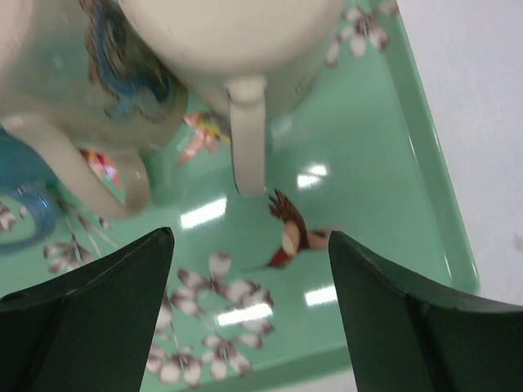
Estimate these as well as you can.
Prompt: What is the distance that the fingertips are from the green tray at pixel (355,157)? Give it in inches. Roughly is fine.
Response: That's about 5 inches.

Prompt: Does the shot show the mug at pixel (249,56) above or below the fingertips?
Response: The mug at pixel (249,56) appears above the fingertips in the shot.

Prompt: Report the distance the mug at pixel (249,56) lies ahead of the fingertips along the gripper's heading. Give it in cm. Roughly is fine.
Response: Still 4 centimeters.

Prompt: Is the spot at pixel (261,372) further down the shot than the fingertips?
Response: Yes.

